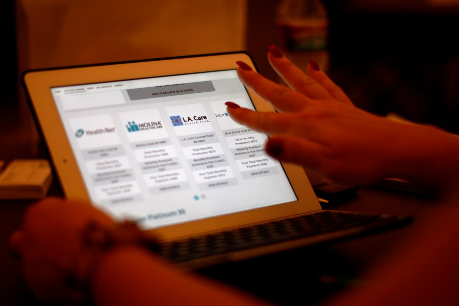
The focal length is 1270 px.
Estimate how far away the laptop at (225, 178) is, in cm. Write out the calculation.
Opposite edges: (22, 76), (407, 219)
Actual span ≈ 39.7 cm
Span in the image = √((407 − 22)² + (219 − 76)²) = 411 px
Distance from the camera = focal length × actual span / span in the image = 1270 × 39.7 / 411 = 122.7 cm
